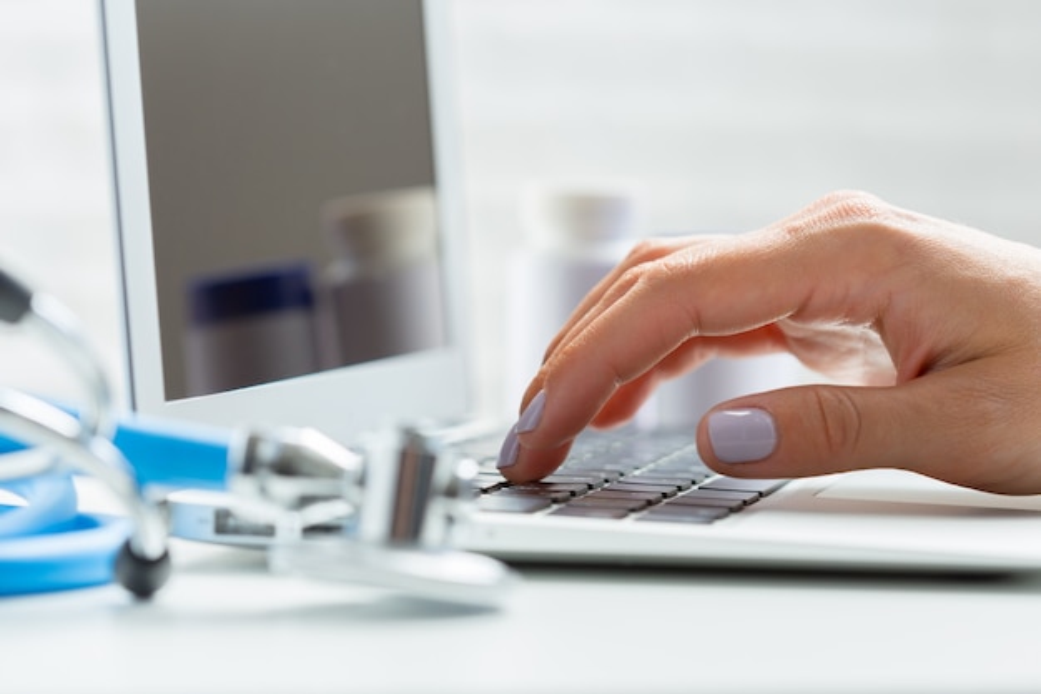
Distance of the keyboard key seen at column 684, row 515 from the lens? Maybe 19.8in.
